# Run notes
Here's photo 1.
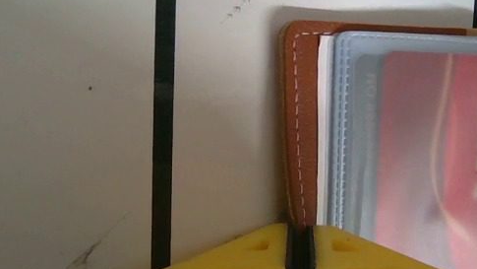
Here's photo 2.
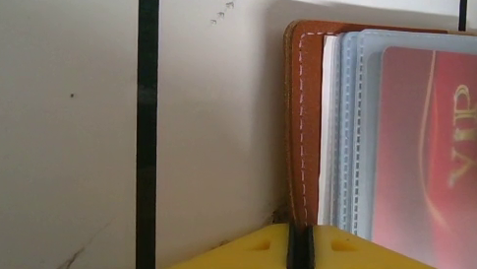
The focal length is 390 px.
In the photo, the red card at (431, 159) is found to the right of the gripper.
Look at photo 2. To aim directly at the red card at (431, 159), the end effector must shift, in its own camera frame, up.
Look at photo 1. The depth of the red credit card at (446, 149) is 4 in.
